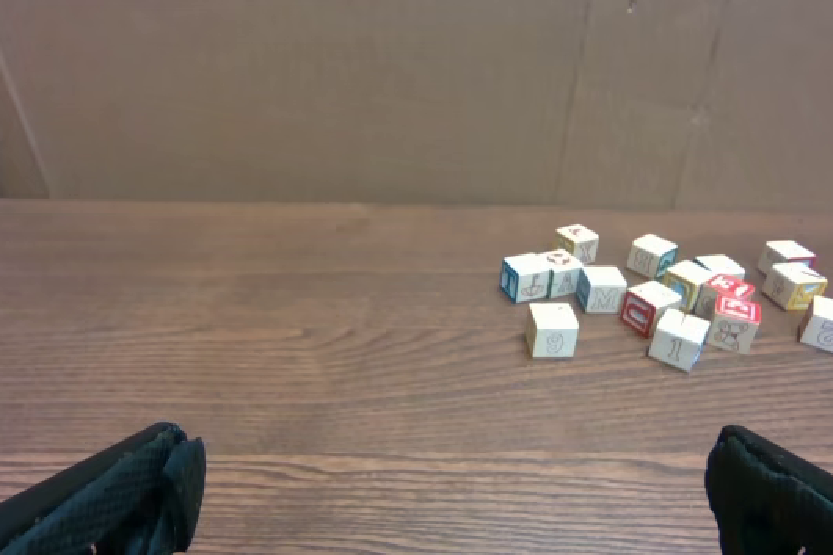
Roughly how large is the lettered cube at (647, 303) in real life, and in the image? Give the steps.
Real size ≈ 3.9 cm
Endpoints: (628, 323), (664, 287)
Size in pixels = √((664 − 628)² + (323 − 287)²) = 51 px
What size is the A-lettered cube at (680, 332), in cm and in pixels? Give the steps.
Real size ≈ 3.8 cm
Endpoints: (670, 364), (687, 313)
Size in pixels = √((687 − 670)² + (364 − 313)²) = 54 px
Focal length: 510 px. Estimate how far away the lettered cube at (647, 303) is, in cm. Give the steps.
Distance from the camera = focal length × real size / size in pixels = 510 × 3.9 / 51 = 39.0 cm
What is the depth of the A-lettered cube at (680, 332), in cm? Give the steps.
Distance from the camera = focal length × real size / size in pixels = 510 × 3.8 / 54 = 35.9 cm
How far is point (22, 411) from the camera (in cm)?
31.8
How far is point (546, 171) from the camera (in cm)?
60.1
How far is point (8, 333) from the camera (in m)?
0.386
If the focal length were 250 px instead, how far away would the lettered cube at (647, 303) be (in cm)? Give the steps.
Distance from the camera = focal length × real size / size in pixels = 250 × 3.9 / 51 = 19.1 cm
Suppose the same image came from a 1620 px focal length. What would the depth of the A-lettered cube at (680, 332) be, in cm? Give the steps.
Distance from the camera = focal length × real size / size in pixels = 1620 × 3.8 / 54 = 114.0 cm
